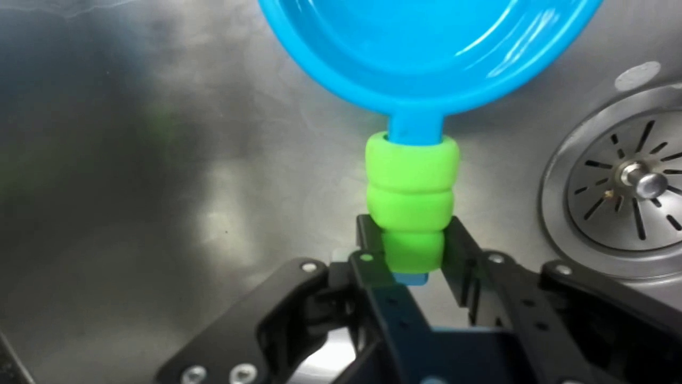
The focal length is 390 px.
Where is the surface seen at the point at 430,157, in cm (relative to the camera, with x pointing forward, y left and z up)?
(14.3, -3.3, 1.4)

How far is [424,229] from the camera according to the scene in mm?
152

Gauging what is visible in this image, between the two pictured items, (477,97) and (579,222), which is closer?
(477,97)

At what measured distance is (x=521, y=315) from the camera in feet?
0.301

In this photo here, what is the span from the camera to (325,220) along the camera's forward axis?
239mm

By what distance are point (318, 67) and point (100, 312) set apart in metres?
0.149

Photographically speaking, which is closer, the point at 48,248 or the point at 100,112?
the point at 48,248

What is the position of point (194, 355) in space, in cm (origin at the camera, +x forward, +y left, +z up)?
(8.4, 3.2, -3.5)

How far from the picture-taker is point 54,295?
0.509ft

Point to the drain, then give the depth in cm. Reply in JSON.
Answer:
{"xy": [640, 181], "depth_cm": 21.3}

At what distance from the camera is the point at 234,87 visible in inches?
8.18

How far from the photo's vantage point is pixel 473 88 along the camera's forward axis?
0.134 metres

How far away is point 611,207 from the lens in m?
0.220

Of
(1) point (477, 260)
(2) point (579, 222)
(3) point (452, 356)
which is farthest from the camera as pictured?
(2) point (579, 222)

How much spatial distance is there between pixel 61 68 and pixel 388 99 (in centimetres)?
14.1

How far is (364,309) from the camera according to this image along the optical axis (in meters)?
0.101

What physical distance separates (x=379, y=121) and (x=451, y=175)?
7.1 cm

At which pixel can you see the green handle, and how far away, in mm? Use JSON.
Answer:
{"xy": [413, 181], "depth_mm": 146}

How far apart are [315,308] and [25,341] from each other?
0.365ft
